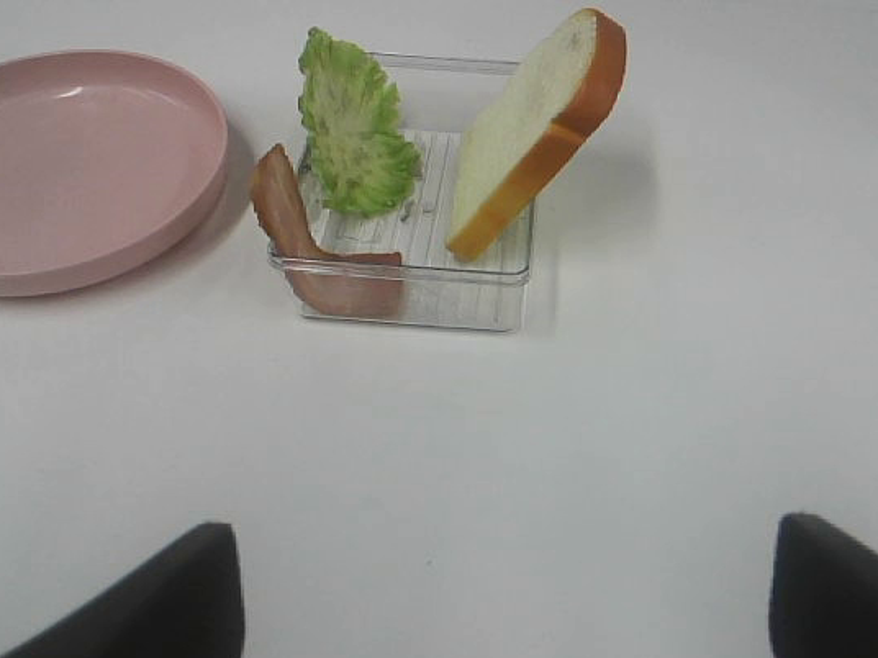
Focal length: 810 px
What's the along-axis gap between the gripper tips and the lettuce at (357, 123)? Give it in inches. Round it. 17in
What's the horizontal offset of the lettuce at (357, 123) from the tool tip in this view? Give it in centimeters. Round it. 8cm to the left
